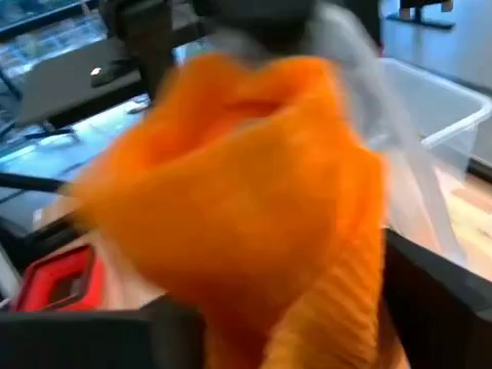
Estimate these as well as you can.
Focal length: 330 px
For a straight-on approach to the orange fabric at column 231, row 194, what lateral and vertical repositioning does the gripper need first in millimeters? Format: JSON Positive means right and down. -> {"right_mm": -22, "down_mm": -33}
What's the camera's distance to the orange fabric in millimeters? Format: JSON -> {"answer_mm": 61}
